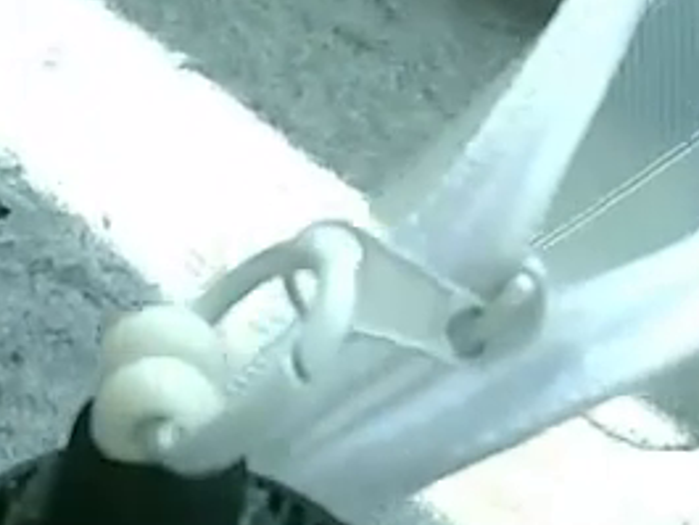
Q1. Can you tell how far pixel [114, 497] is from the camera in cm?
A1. about 11.3 cm

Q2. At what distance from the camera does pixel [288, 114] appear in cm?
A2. about 38.3 cm

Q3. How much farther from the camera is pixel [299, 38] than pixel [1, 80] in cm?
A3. about 5.4 cm

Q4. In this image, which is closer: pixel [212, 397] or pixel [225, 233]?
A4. pixel [212, 397]

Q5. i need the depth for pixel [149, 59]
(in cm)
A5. about 37.3 cm

